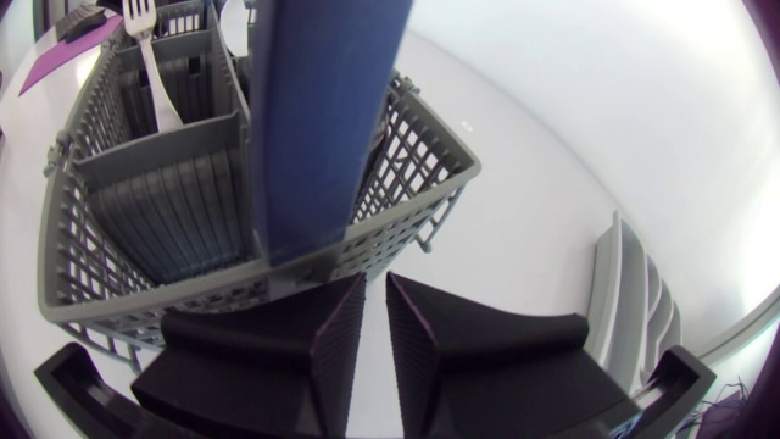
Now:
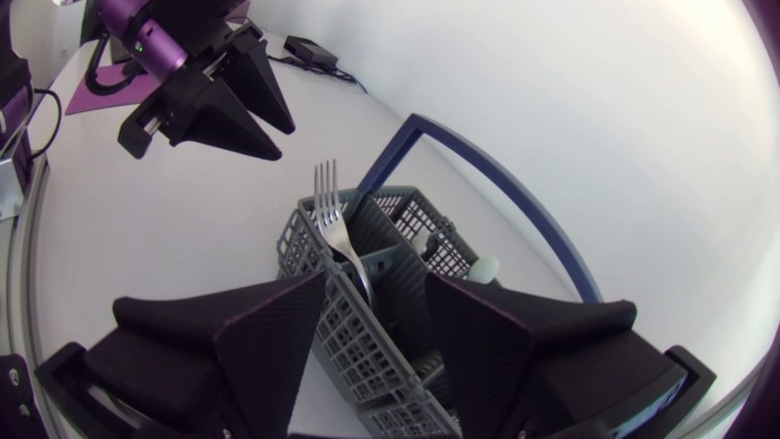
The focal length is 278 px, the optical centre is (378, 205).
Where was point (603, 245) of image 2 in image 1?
[604, 97]
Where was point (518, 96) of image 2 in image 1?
out of view
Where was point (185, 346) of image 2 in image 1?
on the gripper
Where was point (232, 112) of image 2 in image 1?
out of view
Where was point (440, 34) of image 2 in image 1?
out of view
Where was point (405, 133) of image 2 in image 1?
out of view
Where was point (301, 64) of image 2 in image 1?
out of view
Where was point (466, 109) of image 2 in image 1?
out of view
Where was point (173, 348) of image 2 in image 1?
on the gripper
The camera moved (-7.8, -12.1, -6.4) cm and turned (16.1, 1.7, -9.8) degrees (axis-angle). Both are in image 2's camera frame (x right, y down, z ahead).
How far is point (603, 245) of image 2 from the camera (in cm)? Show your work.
Match in image 1: (604, 97)
Lens distortion: too large to triangulate
Depth ~ 50.9 cm
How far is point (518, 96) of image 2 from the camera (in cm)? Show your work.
Match in image 1: out of view, so can't triangulate
Depth ~ 60.3 cm
